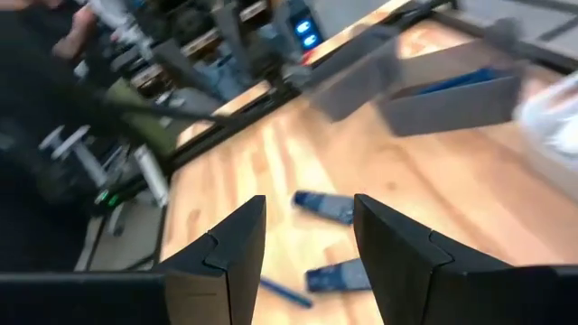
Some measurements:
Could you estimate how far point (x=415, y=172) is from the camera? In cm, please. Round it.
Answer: 42 cm or so.
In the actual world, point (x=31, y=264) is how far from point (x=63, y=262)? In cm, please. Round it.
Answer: ~23 cm
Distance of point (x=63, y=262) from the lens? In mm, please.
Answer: Looks like 2320 mm.
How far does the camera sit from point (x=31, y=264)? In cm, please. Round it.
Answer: Roughly 211 cm.
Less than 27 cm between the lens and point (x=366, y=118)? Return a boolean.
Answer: False
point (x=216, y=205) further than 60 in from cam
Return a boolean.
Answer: False
